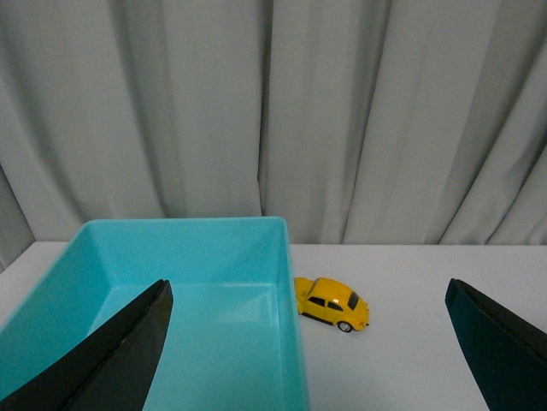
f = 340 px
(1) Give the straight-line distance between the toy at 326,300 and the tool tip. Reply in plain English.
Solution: Distance from the fingertips to the toy at 326,300: 30.3 centimetres.
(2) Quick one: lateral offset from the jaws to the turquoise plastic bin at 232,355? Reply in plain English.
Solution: With respect to the gripper tips, the lateral displacement of the turquoise plastic bin is 5.2 centimetres to the left.
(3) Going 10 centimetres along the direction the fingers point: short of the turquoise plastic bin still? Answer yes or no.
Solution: yes
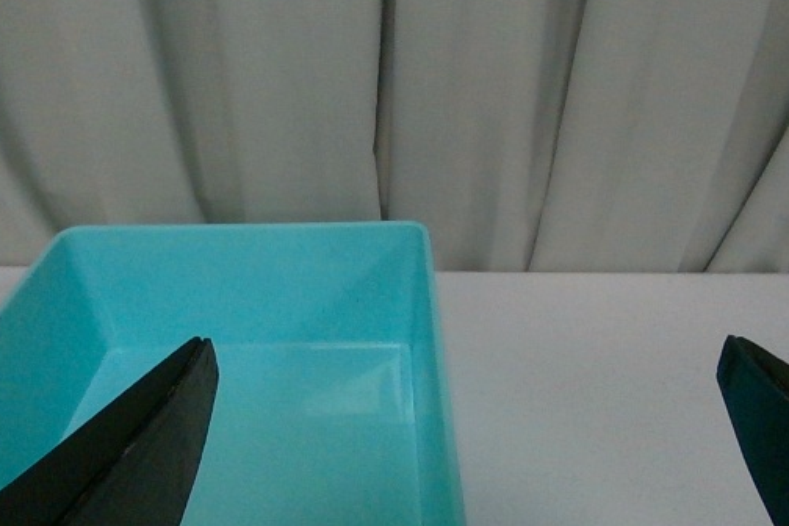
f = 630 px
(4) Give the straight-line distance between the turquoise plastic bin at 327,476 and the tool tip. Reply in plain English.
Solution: Distance from the fingertips to the turquoise plastic bin: 29.9 centimetres.
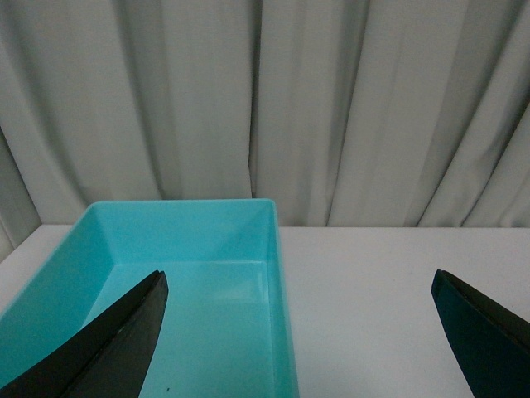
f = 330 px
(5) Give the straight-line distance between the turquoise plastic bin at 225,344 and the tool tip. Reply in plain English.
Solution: Distance from the fingertips to the turquoise plastic bin: 29.6 centimetres.
